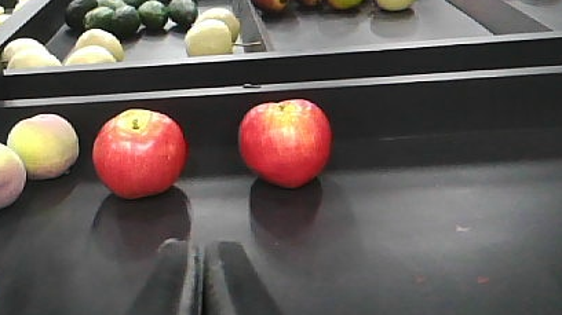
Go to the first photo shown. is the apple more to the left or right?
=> left
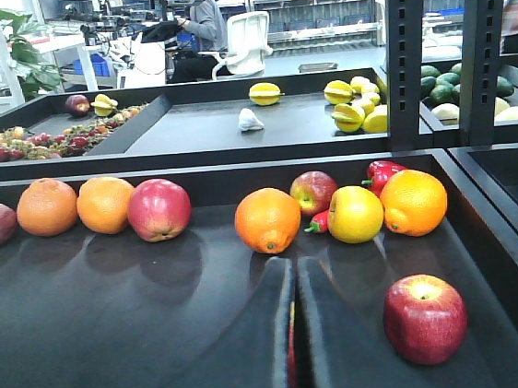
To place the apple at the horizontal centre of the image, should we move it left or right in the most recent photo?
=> left
